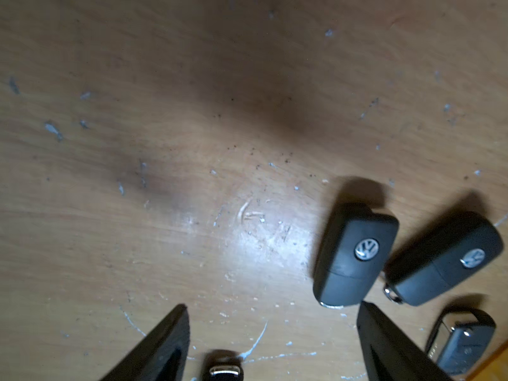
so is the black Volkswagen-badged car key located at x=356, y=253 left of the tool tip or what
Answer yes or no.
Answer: No.
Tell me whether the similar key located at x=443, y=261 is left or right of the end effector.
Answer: Right.
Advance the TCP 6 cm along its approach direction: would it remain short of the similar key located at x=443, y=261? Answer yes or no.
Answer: No.
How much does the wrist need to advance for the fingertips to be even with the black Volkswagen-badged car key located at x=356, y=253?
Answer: 25 mm.
